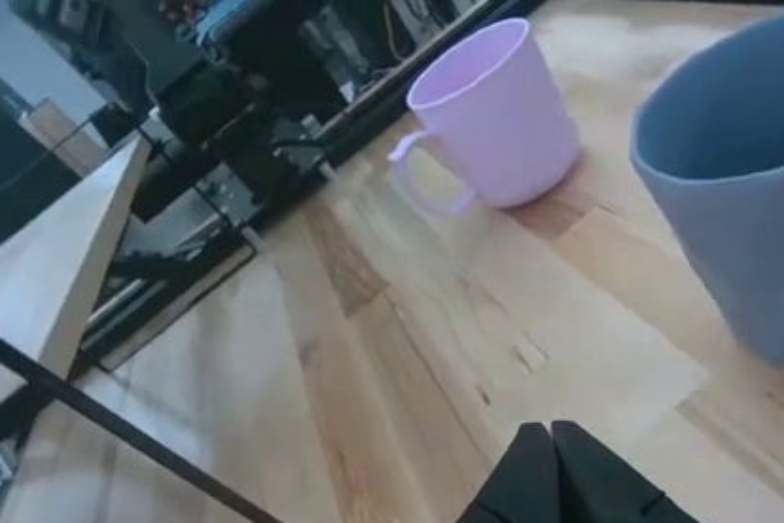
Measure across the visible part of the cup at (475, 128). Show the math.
Actual size ≈ 11.0 cm
Edges: (442, 55), (510, 205)
Apparent size = √((510 − 442)² + (205 − 55)²) = 165 px
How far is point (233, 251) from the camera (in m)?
0.66
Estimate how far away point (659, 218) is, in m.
0.33
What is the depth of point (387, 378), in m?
0.36
